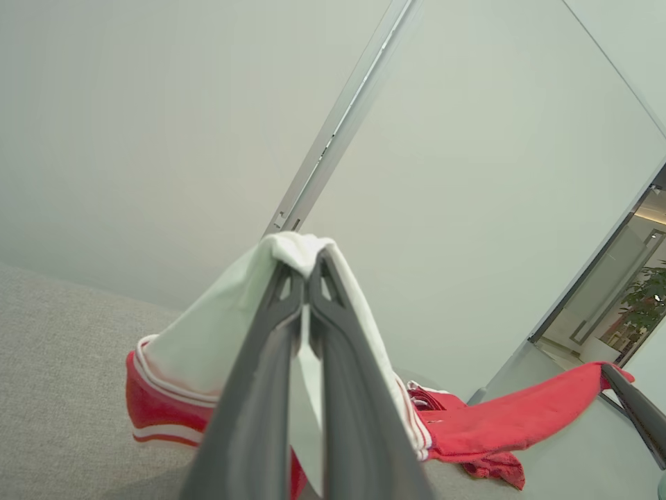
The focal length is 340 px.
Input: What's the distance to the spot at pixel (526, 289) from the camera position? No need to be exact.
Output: Roughly 1212 mm.
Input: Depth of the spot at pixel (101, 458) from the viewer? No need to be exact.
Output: Roughly 228 mm.
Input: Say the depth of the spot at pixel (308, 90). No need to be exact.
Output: Roughly 667 mm.
